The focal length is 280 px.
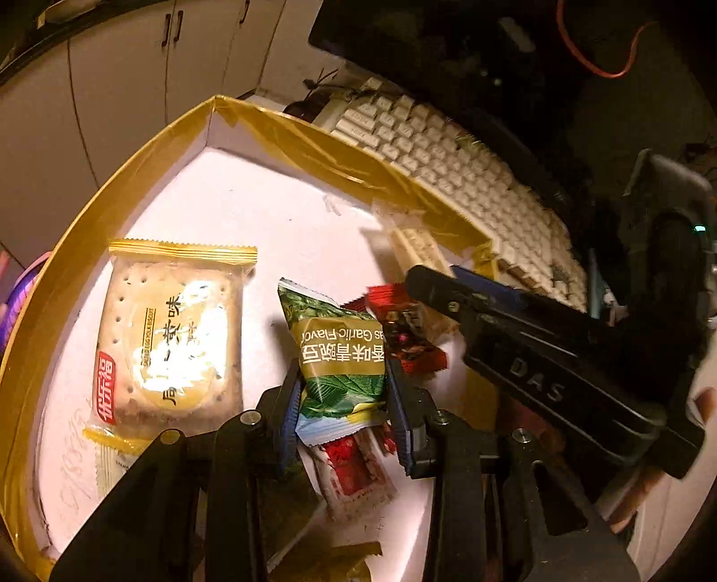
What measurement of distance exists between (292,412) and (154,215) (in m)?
0.14

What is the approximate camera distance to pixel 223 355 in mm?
106

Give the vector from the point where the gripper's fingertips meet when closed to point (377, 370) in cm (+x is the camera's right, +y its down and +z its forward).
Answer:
(1.2, -0.5, -2.7)

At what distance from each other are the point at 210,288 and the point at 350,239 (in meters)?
0.10

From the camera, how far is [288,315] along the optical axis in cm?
11.0

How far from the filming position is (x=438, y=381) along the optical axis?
167 millimetres

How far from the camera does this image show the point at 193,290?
0.11m

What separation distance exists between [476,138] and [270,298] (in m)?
0.29

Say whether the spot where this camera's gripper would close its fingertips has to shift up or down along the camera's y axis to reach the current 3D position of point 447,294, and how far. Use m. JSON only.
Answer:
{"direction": "up", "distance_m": 0.034}

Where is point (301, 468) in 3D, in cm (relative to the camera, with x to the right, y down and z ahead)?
(-2.1, 8.2, 10.9)

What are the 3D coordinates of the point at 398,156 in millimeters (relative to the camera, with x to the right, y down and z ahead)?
(42, -113, 206)

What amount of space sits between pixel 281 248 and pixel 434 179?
14.4 cm

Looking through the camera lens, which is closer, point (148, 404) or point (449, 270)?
point (148, 404)

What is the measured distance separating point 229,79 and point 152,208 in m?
1.33

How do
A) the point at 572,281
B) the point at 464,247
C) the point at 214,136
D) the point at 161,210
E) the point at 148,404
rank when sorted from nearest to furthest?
the point at 148,404, the point at 161,210, the point at 214,136, the point at 464,247, the point at 572,281

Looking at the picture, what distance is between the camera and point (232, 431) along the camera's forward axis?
6.6 centimetres

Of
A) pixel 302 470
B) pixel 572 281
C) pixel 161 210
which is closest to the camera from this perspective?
pixel 302 470

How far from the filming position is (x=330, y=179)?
0.595 ft

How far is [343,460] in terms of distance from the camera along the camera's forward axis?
0.11 metres

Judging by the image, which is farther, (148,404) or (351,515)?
(351,515)

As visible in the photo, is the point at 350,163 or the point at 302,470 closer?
the point at 302,470

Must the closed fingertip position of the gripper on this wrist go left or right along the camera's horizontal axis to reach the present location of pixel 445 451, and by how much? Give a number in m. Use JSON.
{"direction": "right", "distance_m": 0.025}

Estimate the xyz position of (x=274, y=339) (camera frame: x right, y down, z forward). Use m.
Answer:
(-0.037, 0.023, 0.137)

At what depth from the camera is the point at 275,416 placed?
0.07 m

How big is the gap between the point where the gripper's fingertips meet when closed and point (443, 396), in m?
0.08

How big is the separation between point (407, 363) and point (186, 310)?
0.382 feet

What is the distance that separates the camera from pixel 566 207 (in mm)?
281
